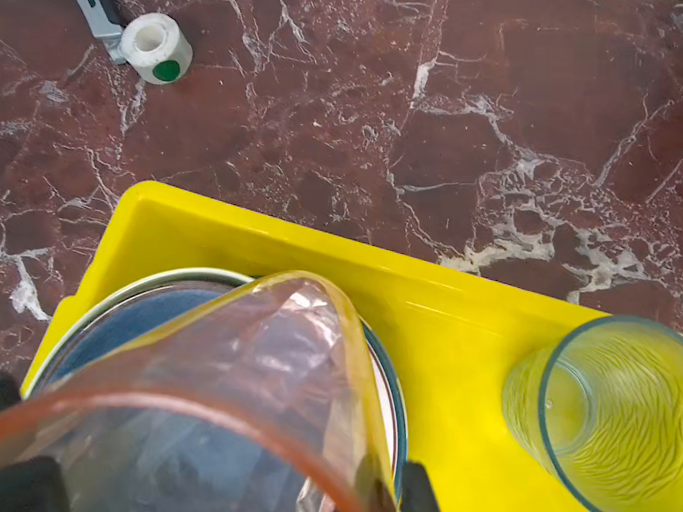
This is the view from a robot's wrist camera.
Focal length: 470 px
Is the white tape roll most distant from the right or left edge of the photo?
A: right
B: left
A
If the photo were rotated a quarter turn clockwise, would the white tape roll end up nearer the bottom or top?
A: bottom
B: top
B
